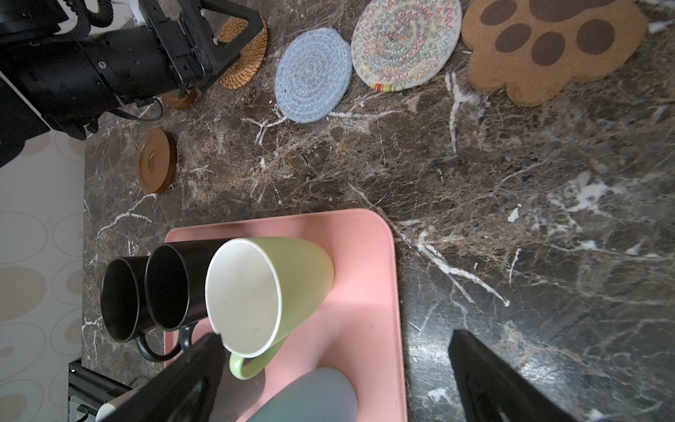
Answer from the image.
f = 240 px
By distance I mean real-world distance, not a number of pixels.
Question: How far is point (x=284, y=184) from point (x=515, y=55)? A rough figure will do. Write numbers in words.
Answer: twenty-five centimetres

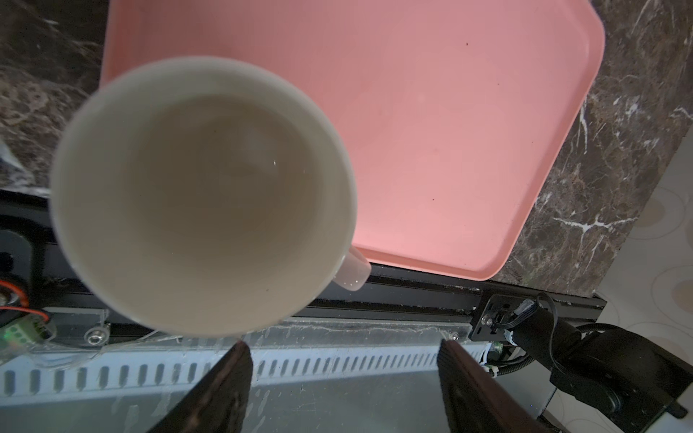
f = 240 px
Question: How far is the pink tray @ (x=468, y=131) from point (x=401, y=192)? A rough figure will do. Write numbers in words.
Answer: nine centimetres

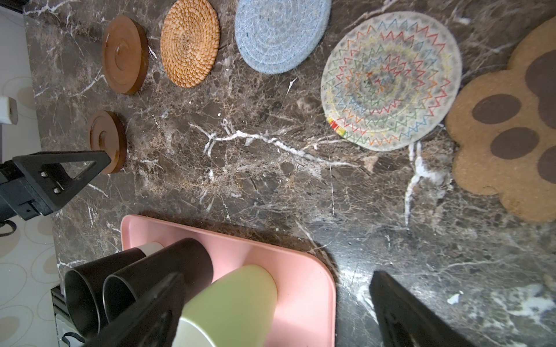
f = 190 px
Question: How far is point (x=314, y=56) from the paw-shaped coaster @ (x=506, y=126)? A rough figure will do. Write numbers in words.
Answer: sixteen centimetres

